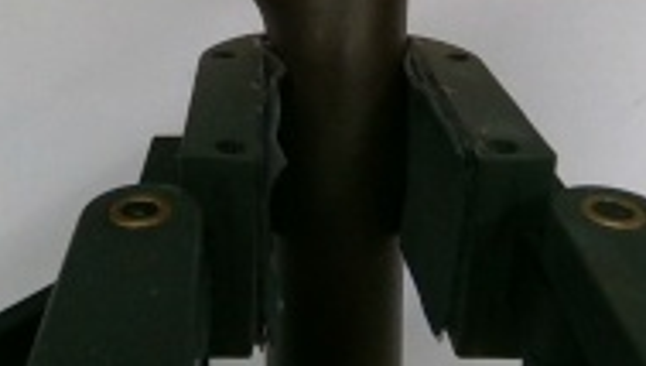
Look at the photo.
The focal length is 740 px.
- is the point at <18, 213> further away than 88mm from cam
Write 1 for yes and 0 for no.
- 1
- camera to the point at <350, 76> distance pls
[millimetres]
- about 95mm
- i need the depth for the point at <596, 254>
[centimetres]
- about 6.8cm
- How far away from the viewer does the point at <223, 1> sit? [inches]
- about 7.4in
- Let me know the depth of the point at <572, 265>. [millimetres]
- about 69mm
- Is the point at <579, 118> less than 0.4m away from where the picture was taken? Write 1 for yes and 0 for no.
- 1
